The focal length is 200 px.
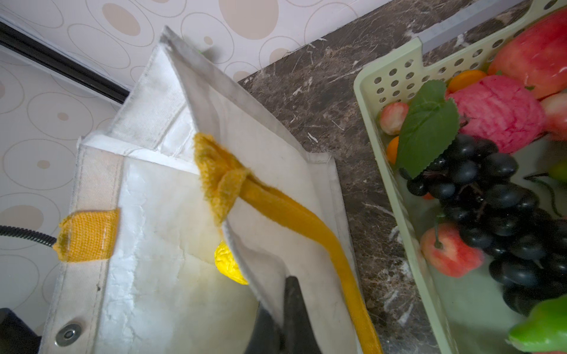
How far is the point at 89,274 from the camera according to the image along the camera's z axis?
172mm

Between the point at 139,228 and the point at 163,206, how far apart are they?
2.9 centimetres

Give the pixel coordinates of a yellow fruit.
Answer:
[228,263]

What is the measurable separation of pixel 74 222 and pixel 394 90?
0.330 metres

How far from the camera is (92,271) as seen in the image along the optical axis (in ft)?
0.569

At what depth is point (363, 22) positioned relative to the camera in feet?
1.068

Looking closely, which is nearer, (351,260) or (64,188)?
(351,260)

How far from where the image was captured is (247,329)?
0.216m

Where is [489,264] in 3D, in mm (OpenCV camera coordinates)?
(186, 76, 179)

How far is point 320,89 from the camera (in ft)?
1.108

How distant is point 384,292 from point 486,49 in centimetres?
25.0

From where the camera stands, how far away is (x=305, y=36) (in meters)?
0.387

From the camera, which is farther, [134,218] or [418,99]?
[134,218]

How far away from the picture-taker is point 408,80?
212mm

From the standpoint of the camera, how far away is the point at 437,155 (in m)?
0.140

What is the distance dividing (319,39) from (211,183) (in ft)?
1.277

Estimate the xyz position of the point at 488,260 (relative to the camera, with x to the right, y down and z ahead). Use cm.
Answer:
(18.7, 7.2, 18.0)

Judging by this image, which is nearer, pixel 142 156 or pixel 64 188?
pixel 142 156
